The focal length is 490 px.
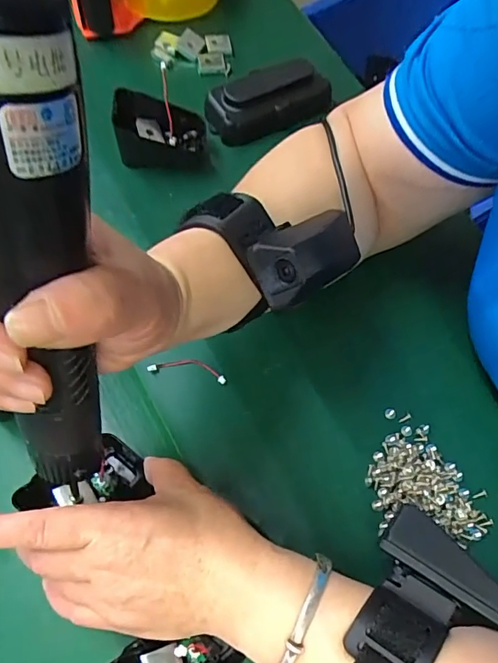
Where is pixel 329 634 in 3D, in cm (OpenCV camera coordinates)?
(3.4, 13.1, 18.9)

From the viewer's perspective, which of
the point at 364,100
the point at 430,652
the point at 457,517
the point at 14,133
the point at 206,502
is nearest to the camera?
the point at 14,133

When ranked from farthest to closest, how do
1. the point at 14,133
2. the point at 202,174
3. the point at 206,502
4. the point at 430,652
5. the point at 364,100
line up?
1. the point at 202,174
2. the point at 364,100
3. the point at 206,502
4. the point at 430,652
5. the point at 14,133

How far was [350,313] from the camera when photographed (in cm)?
35.2

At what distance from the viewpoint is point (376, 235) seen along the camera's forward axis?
1.098ft

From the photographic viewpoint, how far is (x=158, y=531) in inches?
8.57

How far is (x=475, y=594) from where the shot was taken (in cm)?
20.3

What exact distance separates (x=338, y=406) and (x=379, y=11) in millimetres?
822

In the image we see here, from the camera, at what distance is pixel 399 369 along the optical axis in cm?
34.1

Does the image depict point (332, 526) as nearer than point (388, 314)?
Yes

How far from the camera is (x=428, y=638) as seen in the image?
0.591ft

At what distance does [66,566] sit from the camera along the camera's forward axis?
8.78 inches

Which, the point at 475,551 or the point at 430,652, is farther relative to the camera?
the point at 475,551

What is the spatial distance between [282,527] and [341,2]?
0.846 metres

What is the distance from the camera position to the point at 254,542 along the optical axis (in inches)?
8.72

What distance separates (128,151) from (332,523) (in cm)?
31.0

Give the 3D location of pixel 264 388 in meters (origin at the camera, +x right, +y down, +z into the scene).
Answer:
(0.011, 0.041, 0.332)

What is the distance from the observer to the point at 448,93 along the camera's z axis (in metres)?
0.258

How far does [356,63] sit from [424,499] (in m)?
0.886

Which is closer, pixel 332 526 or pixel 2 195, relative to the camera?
pixel 2 195

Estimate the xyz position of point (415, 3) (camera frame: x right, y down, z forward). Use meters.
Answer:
(0.292, -0.553, 0.938)

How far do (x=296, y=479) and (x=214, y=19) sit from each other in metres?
0.451

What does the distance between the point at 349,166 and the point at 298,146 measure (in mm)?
34
